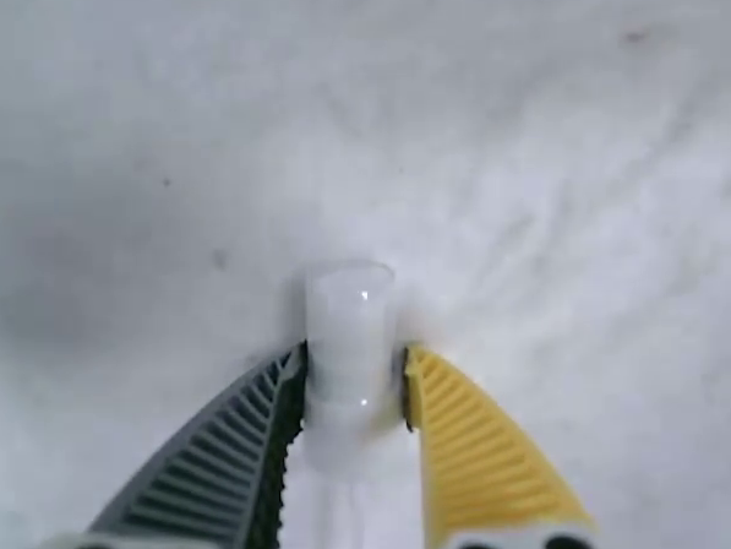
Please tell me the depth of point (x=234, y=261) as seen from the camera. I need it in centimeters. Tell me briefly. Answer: Point (x=234, y=261) sits about 12.2 centimeters away.
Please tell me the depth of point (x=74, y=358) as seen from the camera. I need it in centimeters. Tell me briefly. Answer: Point (x=74, y=358) sits about 12.9 centimeters away.
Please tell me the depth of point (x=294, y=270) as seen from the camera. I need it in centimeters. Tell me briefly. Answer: Point (x=294, y=270) sits about 12.3 centimeters away.
